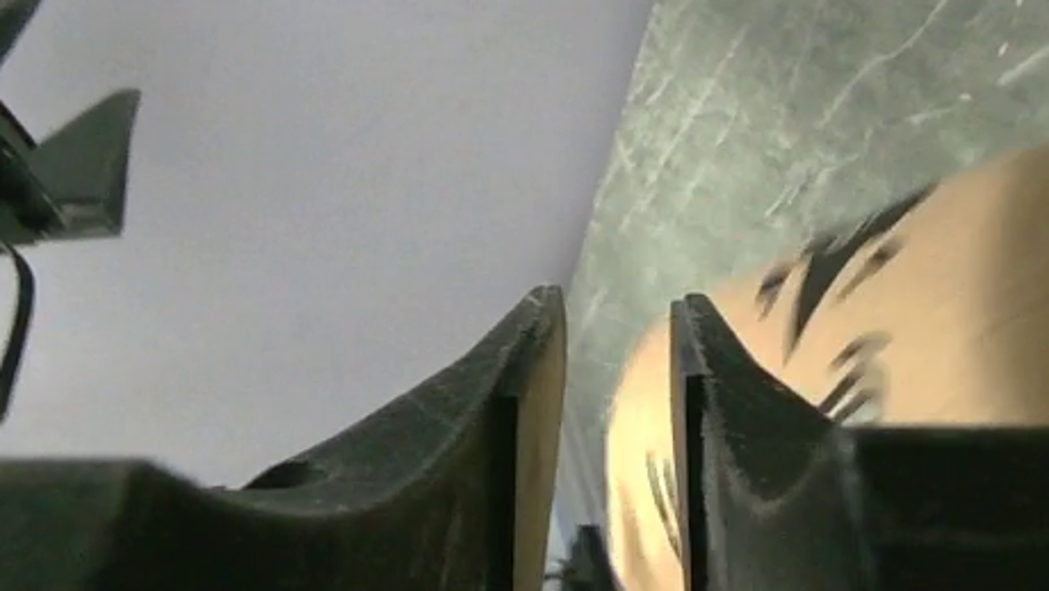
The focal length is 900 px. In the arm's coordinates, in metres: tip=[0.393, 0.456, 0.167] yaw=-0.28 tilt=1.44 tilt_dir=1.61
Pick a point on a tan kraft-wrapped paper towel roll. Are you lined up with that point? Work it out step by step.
Tan kraft-wrapped paper towel roll: at (1034, 295)
Where the gripper would land if lowered straight down: (897, 324)
Error right in the picture ≈ 0.020 m
Error up in the picture ≈ 0.003 m
Picture right, in the arm's axes = (cos(yaw), sin(yaw)) = (cos(-0.28), sin(-0.28)) = (0.961, -0.276)
Picture up, in the arm's axes = (-sin(yaw), cos(yaw)) = (0.276, 0.961)
Move = error right × picture right + error up × picture up = 0.020 × (0.961, -0.276) + 0.003 × (0.276, 0.961) = (0.020, -0.003) m
New position = tip + move = (0.393, 0.456) + (0.020, -0.003) = (0.413, 0.453) m
Length of the move = √(0.020² + (-0.003)²) = 0.02022 m
Lined up (within 0.02 m)? 0.02022 ≥ 0.02, so no
